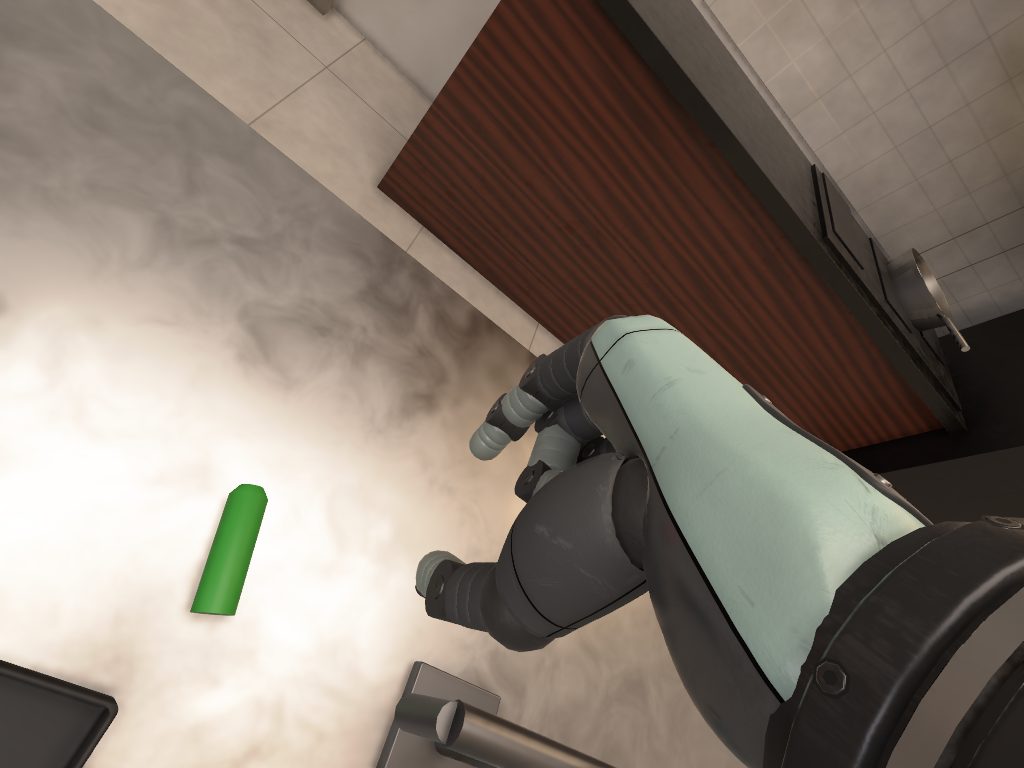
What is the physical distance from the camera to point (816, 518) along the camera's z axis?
70 millimetres

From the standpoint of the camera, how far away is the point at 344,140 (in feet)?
5.679

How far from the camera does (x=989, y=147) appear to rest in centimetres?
168.6

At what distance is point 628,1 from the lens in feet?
3.695

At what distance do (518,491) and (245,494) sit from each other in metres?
0.290

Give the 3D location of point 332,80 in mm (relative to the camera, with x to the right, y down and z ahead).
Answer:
(-643, -1087, 1796)

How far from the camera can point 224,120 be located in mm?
504

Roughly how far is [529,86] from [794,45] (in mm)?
955

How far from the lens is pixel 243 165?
1.637 ft

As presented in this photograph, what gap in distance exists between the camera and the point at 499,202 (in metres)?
1.655

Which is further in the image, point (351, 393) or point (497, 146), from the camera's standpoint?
point (497, 146)

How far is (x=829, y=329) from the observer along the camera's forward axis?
65.76 inches

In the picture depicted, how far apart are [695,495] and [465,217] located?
177.0cm

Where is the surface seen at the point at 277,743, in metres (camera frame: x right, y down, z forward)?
(-0.166, 0.254, 0.355)

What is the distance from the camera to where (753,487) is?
0.076 meters

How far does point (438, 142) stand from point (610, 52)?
0.569m

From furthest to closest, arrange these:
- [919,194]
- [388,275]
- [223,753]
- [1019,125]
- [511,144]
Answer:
1. [919,194]
2. [1019,125]
3. [511,144]
4. [388,275]
5. [223,753]

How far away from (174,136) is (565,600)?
55.8 cm

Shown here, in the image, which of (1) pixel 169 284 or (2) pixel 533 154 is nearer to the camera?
(1) pixel 169 284

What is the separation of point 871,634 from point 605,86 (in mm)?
1499

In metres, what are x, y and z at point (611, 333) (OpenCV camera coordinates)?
(0.026, -0.013, 0.132)

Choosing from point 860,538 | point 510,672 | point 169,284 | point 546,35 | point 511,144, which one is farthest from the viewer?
point 511,144
